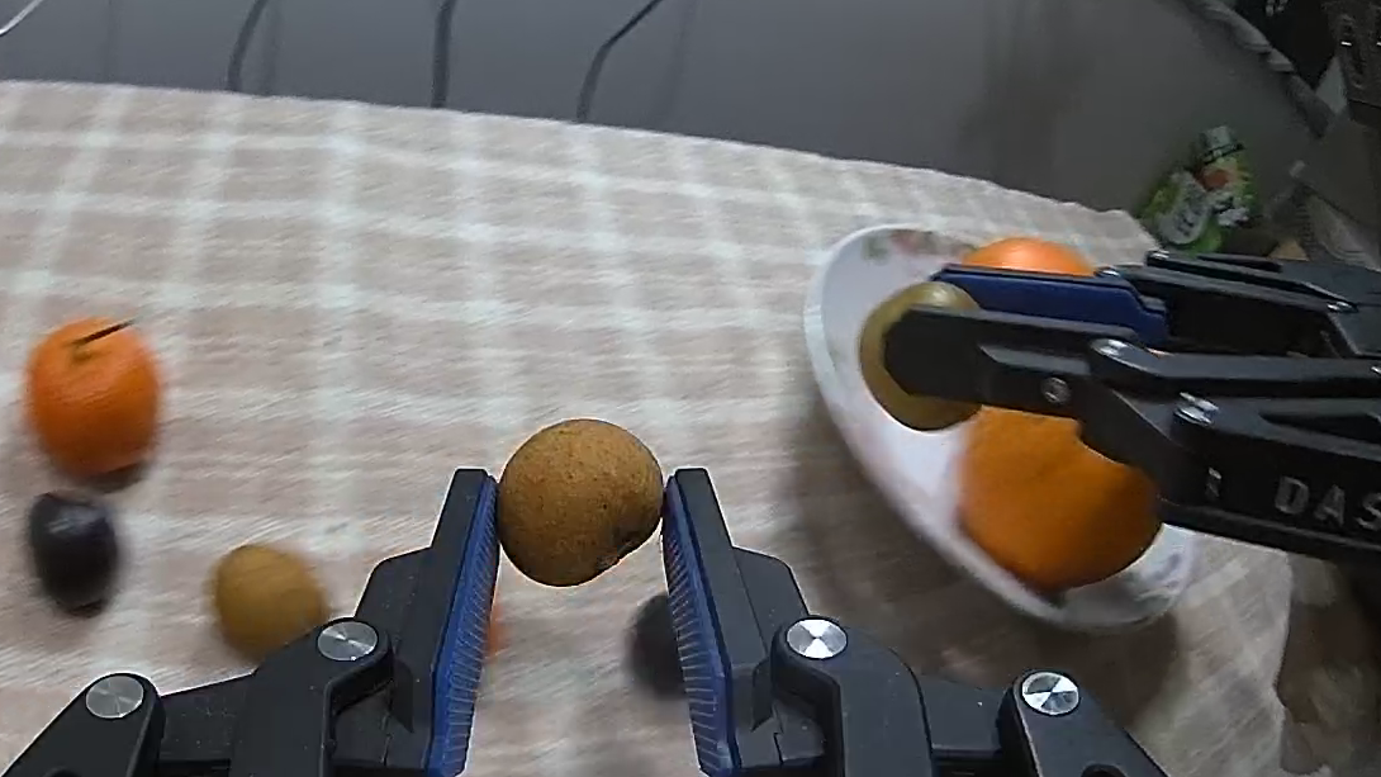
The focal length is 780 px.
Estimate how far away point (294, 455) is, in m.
0.187
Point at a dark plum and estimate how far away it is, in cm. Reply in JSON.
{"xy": [72, 548], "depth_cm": 13.5}
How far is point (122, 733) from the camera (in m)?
0.058
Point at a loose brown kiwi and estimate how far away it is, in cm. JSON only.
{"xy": [269, 598], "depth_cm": 14.0}
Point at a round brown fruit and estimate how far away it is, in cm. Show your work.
Location: (582, 500)
Edges: (530, 436), (620, 562)
Size in pixels = sqrt((620 - 530)^2 + (562 - 436)^2) = 155 px
Real size: about 2.4 cm
Depth = focal length * real size / size in pixels = 780 * 2.4 / 155 = 12.1 cm
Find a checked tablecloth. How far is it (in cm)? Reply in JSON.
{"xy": [370, 263], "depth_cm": 24.3}
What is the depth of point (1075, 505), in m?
0.174
